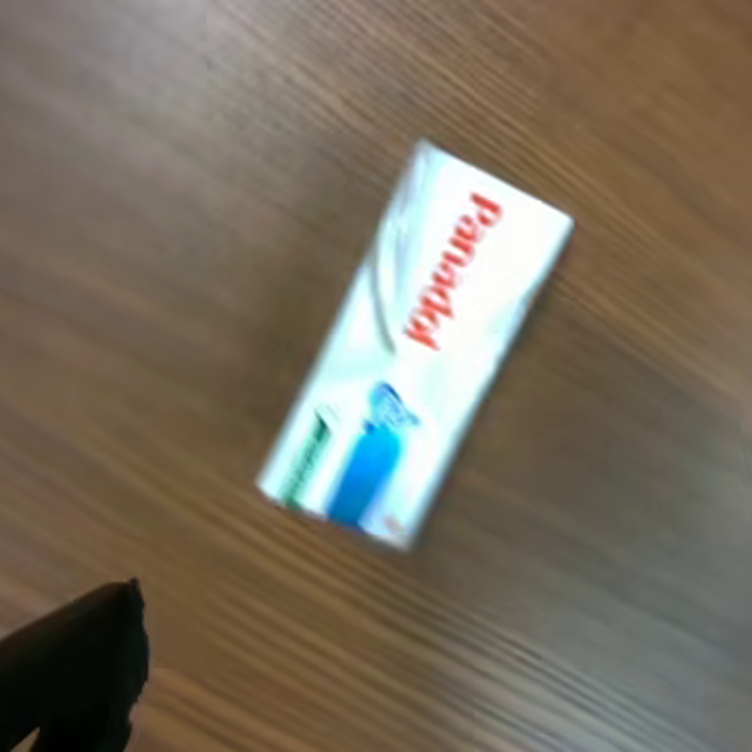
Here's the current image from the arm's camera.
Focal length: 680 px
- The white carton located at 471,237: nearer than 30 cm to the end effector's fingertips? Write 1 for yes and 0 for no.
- 1
